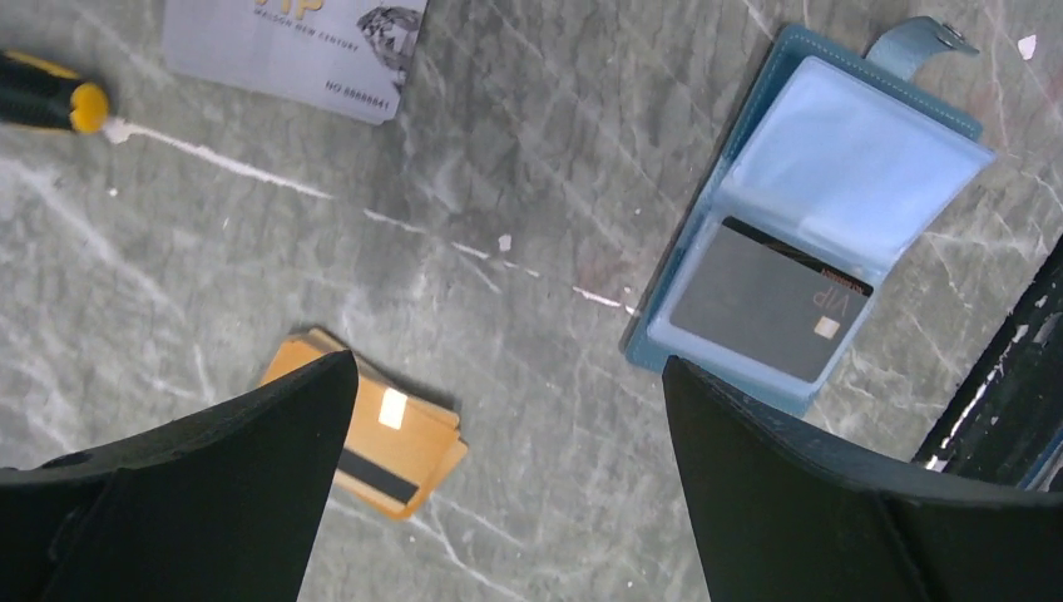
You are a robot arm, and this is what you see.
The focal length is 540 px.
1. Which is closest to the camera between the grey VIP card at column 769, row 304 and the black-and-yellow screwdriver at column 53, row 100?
black-and-yellow screwdriver
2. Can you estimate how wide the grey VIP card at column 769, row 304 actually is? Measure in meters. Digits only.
0.053
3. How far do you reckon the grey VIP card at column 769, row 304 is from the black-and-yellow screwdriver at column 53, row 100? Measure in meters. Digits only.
0.292
